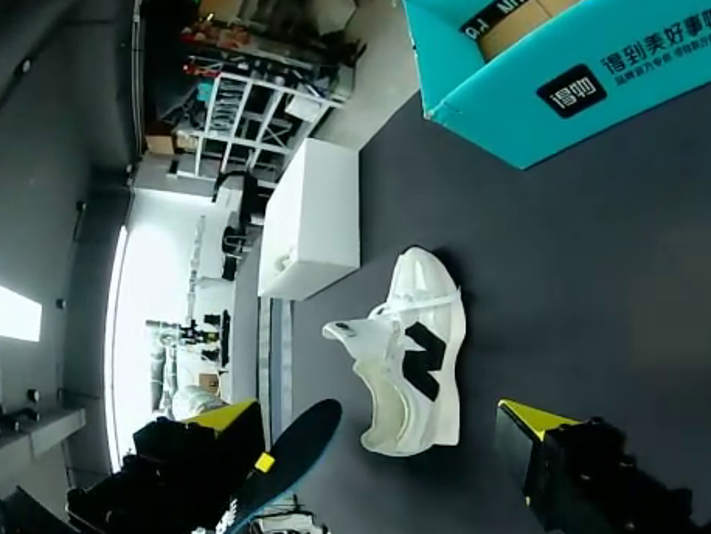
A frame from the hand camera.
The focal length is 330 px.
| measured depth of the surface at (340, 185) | 0.72 metres |
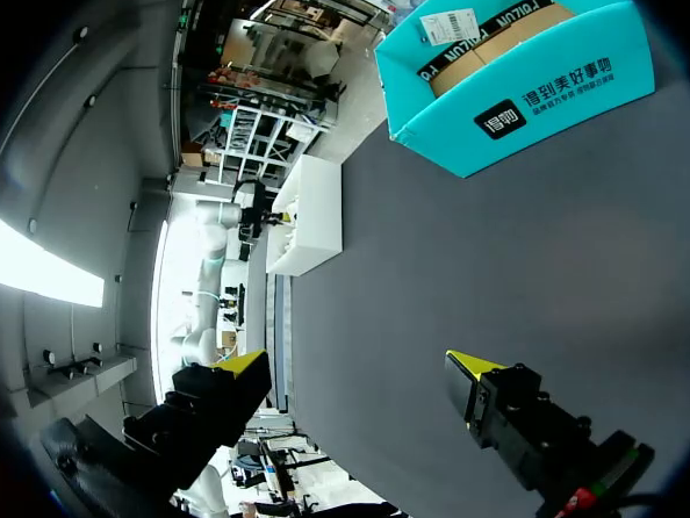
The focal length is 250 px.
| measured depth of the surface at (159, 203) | 4.01 metres |
